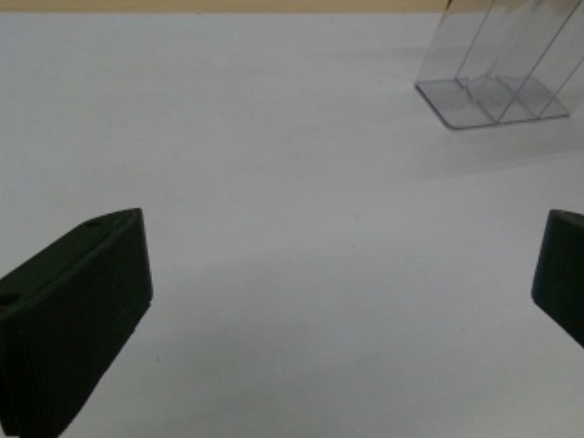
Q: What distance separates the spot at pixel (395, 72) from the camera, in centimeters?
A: 31.9 centimeters
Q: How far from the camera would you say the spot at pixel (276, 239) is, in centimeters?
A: 20.7 centimeters
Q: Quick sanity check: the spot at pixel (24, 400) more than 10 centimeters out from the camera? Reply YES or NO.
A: NO
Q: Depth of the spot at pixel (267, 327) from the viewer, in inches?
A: 7.0 inches
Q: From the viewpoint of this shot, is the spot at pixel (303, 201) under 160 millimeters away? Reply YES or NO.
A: NO
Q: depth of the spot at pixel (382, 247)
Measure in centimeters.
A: 21.2 centimeters
